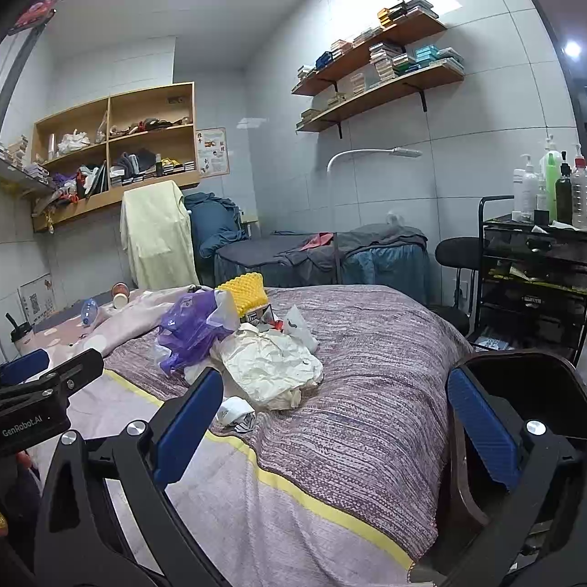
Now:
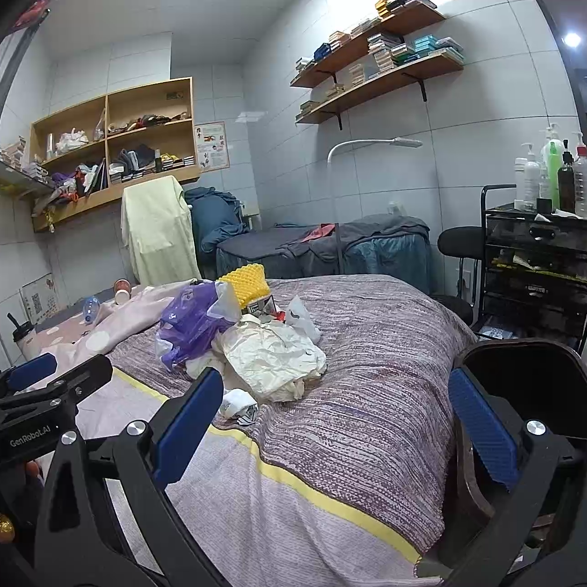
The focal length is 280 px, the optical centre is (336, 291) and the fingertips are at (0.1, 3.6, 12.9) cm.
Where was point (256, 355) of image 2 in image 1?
[254, 363]
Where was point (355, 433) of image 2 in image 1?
[350, 442]
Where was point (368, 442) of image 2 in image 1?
[363, 451]
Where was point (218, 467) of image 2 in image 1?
[215, 473]
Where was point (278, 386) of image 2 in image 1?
[275, 394]
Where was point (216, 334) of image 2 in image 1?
[215, 342]
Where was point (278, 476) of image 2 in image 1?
[274, 482]
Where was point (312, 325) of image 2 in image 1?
[309, 334]
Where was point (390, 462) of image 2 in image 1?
[384, 470]
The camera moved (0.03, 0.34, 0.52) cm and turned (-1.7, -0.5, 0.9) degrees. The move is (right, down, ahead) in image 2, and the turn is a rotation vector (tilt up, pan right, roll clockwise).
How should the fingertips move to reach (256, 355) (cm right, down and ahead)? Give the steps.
Match in image 1: (254, 363)
Lens distortion: small
Without the rotation = (254, 363) rotated by (1.7, 0.5, -0.9) degrees = (258, 355)
Parallax in x = 258 - 256 = 2 px, too small to triangulate
Depth ≈ 29.2 cm
Right of the camera ≈ -8.8 cm
Down from the camera ≈ 6.9 cm
Offset = (right, down, depth) - fingertips = (-8.8, 6.9, 29.2) - (0.1, 3.6, 12.9) = (-8.9, 3.3, 16.3) cm
Would the fingertips close on that exact spot? no
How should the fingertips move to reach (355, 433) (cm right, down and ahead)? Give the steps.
Match in image 1: (350, 442)
Lens distortion: too large to triangulate
Depth ≈ 20.6 cm
Right of the camera ≈ 1.5 cm
Down from the camera ≈ 11.5 cm
Offset = (right, down, depth) - fingertips = (1.5, 11.5, 20.6) - (0.1, 3.6, 12.9) = (1.4, 7.9, 7.7) cm
Would the fingertips close on that exact spot? no
